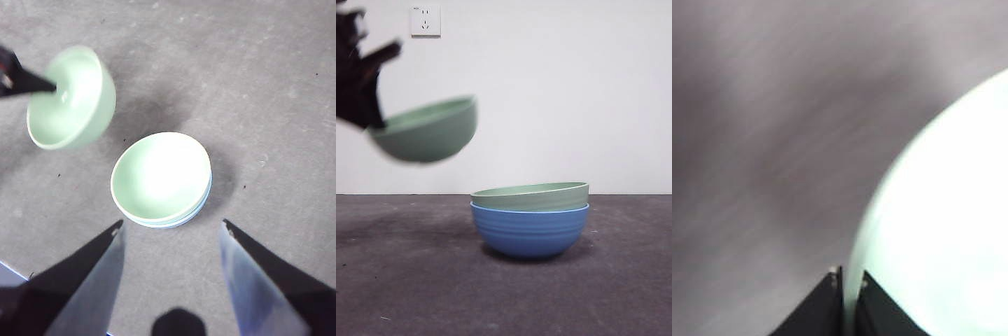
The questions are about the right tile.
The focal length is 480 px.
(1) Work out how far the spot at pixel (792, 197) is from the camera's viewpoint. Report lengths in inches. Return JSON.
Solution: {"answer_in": 10.6}
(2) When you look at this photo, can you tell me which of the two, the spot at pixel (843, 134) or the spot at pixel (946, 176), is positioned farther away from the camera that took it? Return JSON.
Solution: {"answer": "spot at pixel (843, 134)"}
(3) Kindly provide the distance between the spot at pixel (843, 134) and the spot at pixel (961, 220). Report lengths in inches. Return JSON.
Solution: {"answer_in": 5.9}
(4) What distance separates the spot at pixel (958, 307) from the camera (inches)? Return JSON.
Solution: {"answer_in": 6.1}
